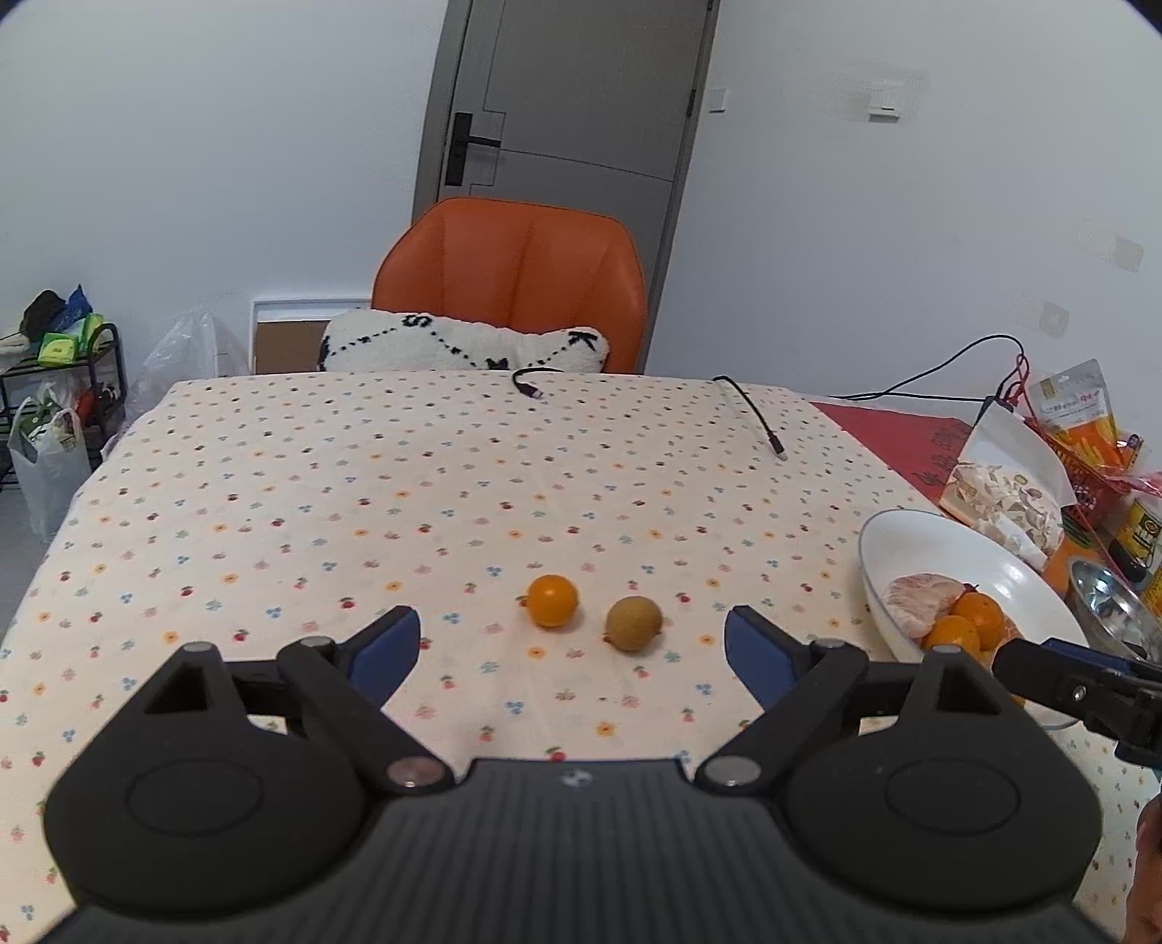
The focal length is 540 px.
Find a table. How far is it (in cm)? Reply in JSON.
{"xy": [362, 494], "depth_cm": 31.8}
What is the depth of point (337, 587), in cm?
24.9
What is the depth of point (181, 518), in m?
0.261
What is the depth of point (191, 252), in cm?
121.6
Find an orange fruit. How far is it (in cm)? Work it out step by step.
Location: (551, 600)
Endpoints: (522, 602), (578, 602)
Size in the image = 578 − 522 = 56 px
Physical size ≈ 2.6 cm
Depth = focal length × physical size / size in the image = 540 × 2.6 / 56 = 25.1 cm
